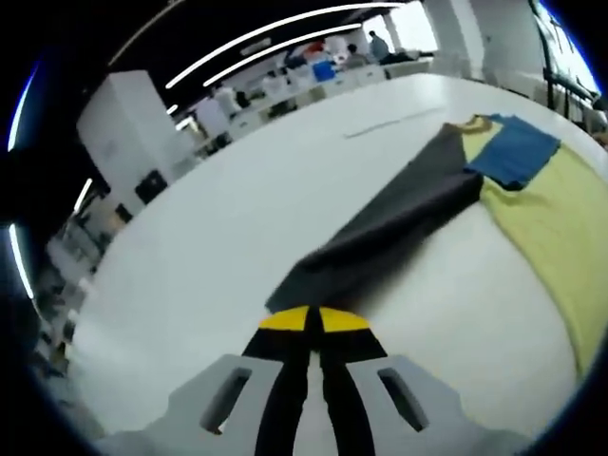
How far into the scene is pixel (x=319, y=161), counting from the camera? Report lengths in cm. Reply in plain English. Pixel (x=319, y=161) appears at a camera distance of 35.5 cm.
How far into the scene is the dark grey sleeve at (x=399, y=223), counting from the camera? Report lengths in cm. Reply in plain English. The dark grey sleeve at (x=399, y=223) appears at a camera distance of 16.1 cm.
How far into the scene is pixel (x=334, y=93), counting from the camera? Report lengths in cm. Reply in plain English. Pixel (x=334, y=93) appears at a camera distance of 187.0 cm.
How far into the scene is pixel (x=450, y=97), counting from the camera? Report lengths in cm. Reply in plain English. Pixel (x=450, y=97) appears at a camera distance of 40.6 cm.
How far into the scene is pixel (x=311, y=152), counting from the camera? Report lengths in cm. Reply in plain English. Pixel (x=311, y=152) appears at a camera distance of 40.4 cm.
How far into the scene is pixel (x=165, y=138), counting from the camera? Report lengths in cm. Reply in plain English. Pixel (x=165, y=138) appears at a camera distance of 201.4 cm.
